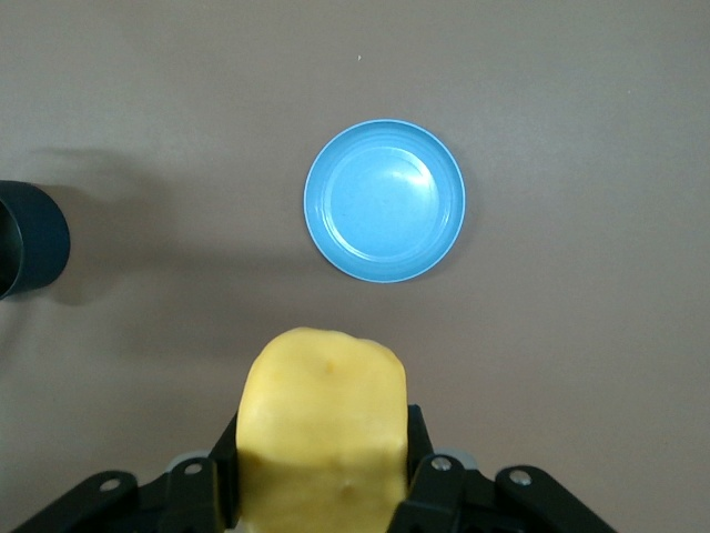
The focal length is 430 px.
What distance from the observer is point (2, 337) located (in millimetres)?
663

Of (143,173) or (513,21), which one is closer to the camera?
(513,21)

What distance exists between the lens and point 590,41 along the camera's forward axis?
18.97 inches

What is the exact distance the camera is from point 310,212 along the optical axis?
21.42 inches

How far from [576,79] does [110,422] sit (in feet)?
2.625

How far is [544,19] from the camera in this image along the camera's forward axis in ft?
1.591

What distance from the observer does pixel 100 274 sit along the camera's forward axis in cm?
62.1

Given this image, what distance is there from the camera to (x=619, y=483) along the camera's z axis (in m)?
0.559

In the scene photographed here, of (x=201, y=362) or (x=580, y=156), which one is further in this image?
(x=201, y=362)

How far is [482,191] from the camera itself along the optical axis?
0.525m

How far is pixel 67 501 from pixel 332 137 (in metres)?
0.494

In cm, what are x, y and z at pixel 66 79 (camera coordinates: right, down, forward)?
(-39.8, -25.7, 57.9)

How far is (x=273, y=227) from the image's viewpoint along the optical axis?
571mm

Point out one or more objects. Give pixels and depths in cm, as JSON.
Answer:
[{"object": "potato", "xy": [322, 429], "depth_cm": 12.4}, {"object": "pot", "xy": [29, 239], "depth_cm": 54.7}]

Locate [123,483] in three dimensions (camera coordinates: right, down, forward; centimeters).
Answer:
(-5.8, 5.4, 10.6)

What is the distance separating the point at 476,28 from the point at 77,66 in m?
0.523

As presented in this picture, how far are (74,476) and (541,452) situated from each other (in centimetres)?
71.6

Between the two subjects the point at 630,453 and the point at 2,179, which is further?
the point at 2,179
